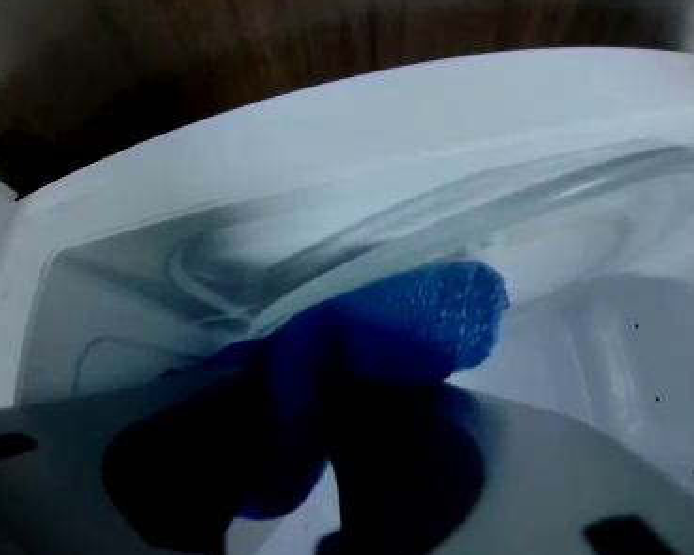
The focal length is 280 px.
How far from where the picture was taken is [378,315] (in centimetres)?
9.7

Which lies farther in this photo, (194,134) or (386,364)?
(386,364)

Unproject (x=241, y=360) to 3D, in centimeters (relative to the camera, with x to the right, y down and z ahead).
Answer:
(-3.8, 3.1, 10.0)

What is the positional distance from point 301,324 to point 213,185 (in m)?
0.058

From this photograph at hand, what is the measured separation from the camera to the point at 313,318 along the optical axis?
3.92 inches

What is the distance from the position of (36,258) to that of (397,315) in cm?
11.3

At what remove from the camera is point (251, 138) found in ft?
0.184

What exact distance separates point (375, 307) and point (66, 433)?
0.094 metres

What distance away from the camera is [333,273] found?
0.098 meters

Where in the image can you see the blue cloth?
(424,320)

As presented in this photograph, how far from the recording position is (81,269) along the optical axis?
0.246 ft

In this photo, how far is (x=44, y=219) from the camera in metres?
0.056

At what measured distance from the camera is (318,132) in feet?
0.183

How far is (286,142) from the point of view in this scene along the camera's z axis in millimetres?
56

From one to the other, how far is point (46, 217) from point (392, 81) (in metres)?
0.108

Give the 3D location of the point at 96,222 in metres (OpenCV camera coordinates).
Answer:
(-0.064, -0.012, 0.056)
